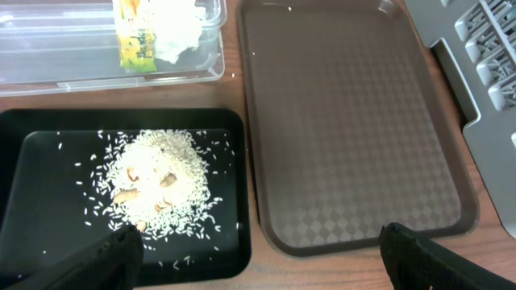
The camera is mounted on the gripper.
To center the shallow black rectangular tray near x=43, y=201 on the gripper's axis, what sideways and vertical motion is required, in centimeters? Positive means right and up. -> [-23.8, -11.0]
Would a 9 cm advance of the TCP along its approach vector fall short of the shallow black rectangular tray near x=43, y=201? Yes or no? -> Yes
